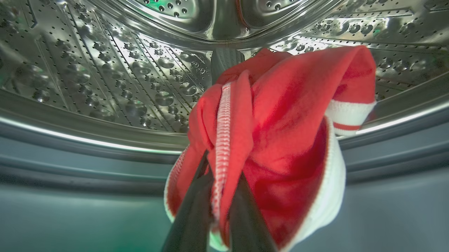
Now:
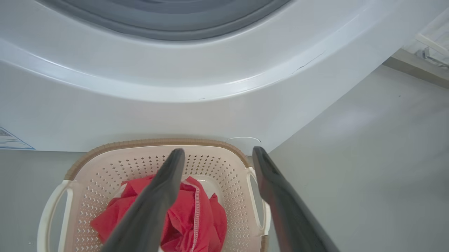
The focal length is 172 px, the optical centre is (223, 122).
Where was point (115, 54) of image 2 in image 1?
out of view
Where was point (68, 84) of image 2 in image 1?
out of view
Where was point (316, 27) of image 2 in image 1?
out of view
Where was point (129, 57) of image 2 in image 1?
out of view
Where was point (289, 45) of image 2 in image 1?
out of view
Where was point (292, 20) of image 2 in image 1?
out of view
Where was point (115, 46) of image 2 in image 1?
out of view
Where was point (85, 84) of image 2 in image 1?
out of view
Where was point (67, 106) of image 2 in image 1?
out of view
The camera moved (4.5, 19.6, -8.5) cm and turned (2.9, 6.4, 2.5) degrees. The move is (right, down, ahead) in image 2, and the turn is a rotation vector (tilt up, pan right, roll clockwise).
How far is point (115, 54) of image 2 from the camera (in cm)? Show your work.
In image 1: out of view, so can't triangulate
Depth ≈ 19.3 cm
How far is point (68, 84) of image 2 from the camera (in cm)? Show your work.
In image 1: out of view, so can't triangulate
Depth ≈ 20.4 cm
